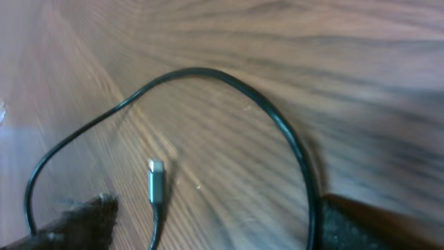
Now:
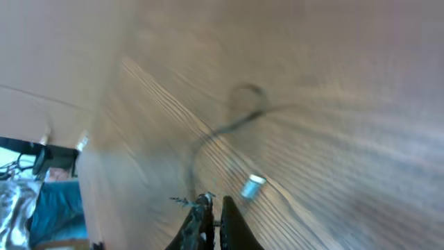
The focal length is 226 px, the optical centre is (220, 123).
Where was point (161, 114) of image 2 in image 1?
[75, 75]
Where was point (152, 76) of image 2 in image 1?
[70, 24]
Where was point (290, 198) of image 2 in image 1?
[228, 216]
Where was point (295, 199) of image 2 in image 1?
[236, 220]
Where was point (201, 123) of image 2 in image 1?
[116, 87]
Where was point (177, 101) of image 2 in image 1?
[92, 55]
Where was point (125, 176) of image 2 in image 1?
[34, 161]
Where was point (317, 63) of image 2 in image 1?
out of view
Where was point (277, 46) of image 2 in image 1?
out of view
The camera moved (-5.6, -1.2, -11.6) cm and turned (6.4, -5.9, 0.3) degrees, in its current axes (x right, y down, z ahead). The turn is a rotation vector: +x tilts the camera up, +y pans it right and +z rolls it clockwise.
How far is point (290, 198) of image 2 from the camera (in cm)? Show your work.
Same point in image 1: (228, 216)
Lens distortion: small
Corrected for the turn = (228, 216) rotated by (-6.4, 5.9, -0.3) degrees = (253, 248)
Parallax in y = 248 - 198 = 50 px
Pixels from centre = 248 - 123 = 125 px
Depth = (focal length × move down - pixels from centre × move ahead) / parallax = (226 × (-1.2) - 125 × (-11.6)) / 50 = (-271.2 - (-1450)) / 50 = 1178.8 / 50 = 23.6 cm
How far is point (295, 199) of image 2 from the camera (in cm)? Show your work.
Same point in image 1: (236, 220)
Lens distortion: small
Corrected for the turn = (236, 220) rotated by (-6.4, 5.9, -0.3) degrees = (262, 253)
Parallax in y = 253 - 199 = 54 px
Pixels from centre = 253 - 123 = 130 px
Depth = (focal length × move down - pixels from centre × move ahead) / parallax = (226 × (-1.2) - 130 × (-11.6)) / 54 = (-271.2 - (-1508)) / 54 = 1236.8 / 54 = 22.9 cm
